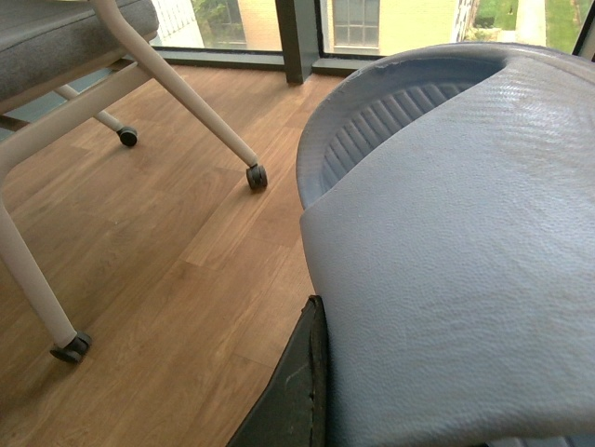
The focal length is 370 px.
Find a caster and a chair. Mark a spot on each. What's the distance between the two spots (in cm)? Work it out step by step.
Caster: at (257, 176), depth: about 86.3 cm
Chair: at (56, 47), depth: about 56.0 cm
Offset across the image: about 31.6 cm
Depth offset = 86.3 - 56.0 = 30.3 cm
Straight-line distance = sqrt(offset across the image^2 + depth offset^2) = sqrt(31.6^2 + 30.3^2) = 43.8 cm
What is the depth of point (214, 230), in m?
0.838
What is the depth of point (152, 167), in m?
1.049
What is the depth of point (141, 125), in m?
1.224
